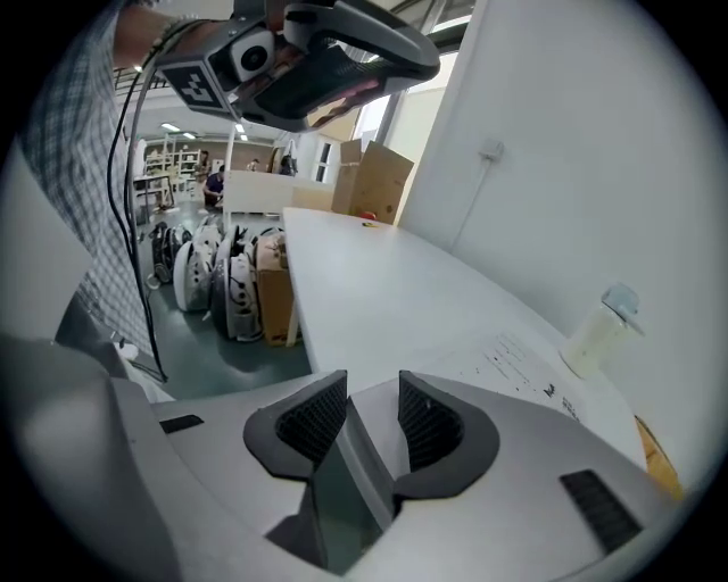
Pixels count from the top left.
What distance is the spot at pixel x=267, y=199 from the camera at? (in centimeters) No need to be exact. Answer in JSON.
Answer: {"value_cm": 128}
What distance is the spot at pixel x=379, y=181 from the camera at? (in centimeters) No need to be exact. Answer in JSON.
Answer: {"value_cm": 87}
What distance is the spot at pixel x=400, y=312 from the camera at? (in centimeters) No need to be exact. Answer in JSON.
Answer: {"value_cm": 21}
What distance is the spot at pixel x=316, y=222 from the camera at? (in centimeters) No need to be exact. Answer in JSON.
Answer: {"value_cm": 48}
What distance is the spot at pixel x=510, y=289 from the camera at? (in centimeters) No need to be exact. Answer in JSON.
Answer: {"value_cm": 56}
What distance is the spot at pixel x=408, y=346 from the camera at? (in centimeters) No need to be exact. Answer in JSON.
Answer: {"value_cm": 16}
